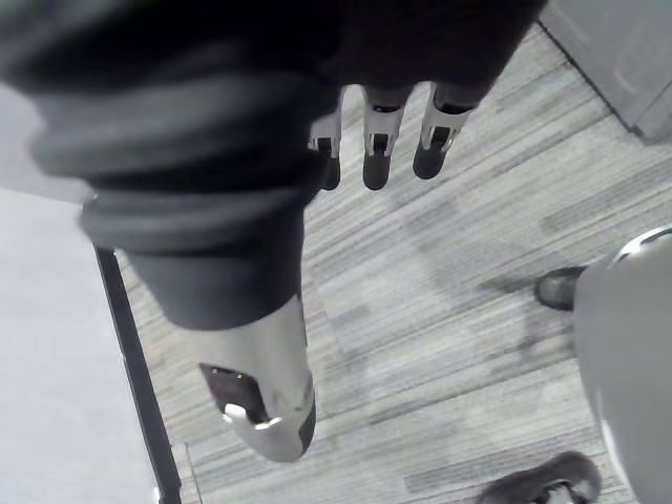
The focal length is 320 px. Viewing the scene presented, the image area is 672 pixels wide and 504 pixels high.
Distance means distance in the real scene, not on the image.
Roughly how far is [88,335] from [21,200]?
1.229 feet

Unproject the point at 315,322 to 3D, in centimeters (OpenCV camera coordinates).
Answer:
(-2.5, 12.5, 66.1)

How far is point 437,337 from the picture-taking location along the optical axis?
55.6 cm

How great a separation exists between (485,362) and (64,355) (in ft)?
2.850

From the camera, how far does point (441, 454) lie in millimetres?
533

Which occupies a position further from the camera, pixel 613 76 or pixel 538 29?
pixel 538 29

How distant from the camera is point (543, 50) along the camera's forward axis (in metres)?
0.542

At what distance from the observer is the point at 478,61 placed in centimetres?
7.0

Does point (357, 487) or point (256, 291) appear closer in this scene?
point (256, 291)

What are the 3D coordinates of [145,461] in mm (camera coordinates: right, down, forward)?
(-429, 468, 740)

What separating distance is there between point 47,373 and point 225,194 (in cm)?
87.6

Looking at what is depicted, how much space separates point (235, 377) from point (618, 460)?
0.786 ft

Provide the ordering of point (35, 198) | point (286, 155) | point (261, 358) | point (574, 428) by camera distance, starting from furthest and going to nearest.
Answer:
1. point (35, 198)
2. point (574, 428)
3. point (261, 358)
4. point (286, 155)

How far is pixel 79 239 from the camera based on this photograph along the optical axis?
0.855 m

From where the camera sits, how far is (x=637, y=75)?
0.427m

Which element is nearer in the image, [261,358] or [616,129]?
[261,358]

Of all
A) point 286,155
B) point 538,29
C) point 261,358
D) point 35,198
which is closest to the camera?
point 286,155

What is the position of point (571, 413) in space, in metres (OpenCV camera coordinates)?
(0.361, 0.223, 0.465)

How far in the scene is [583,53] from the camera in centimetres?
49.7

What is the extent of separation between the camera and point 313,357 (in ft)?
2.147

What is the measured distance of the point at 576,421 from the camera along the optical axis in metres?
0.461

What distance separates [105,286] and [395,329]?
2.547ft

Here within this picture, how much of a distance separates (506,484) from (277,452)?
55.7cm
